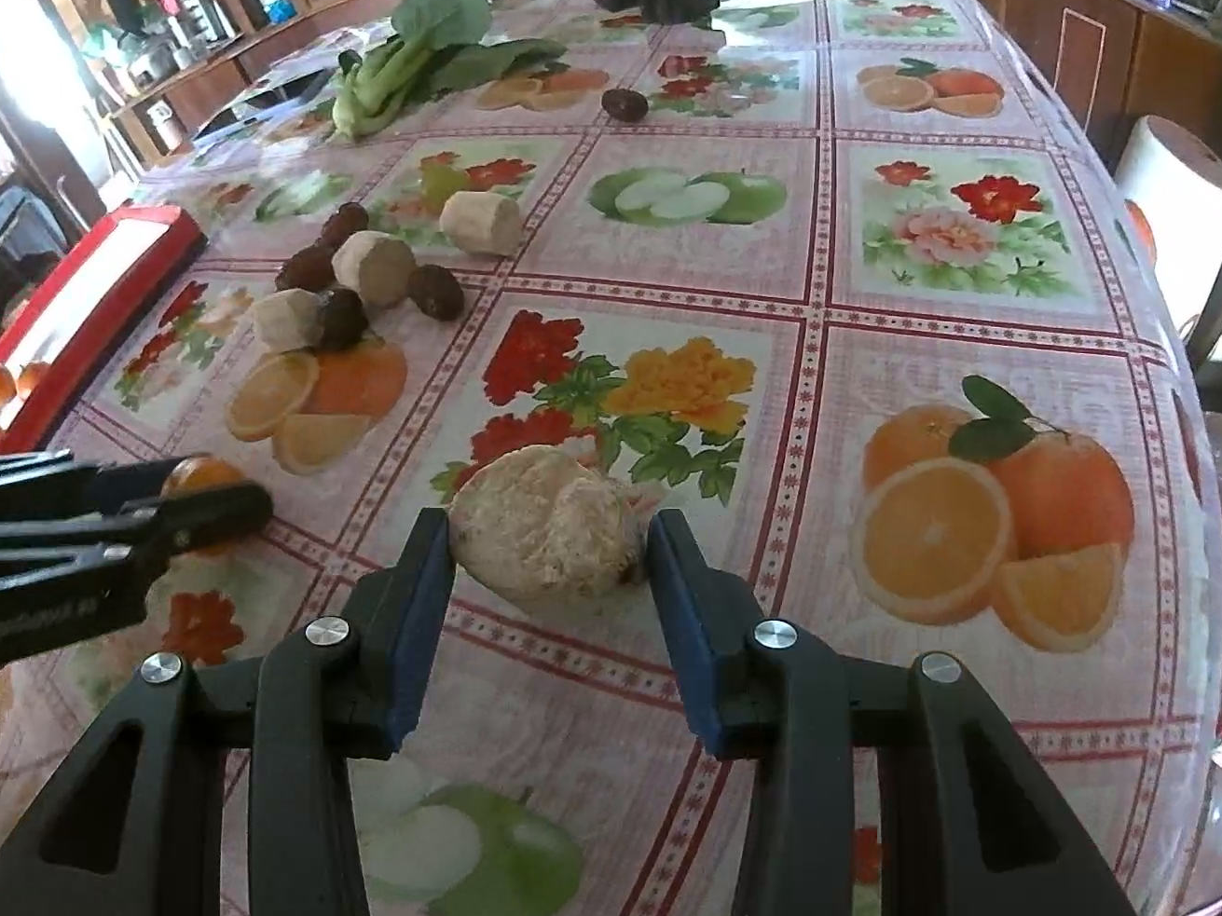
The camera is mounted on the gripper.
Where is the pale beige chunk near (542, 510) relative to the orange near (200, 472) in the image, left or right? right
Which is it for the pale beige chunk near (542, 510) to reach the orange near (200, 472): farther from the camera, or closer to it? farther
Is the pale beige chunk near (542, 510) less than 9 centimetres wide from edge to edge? yes
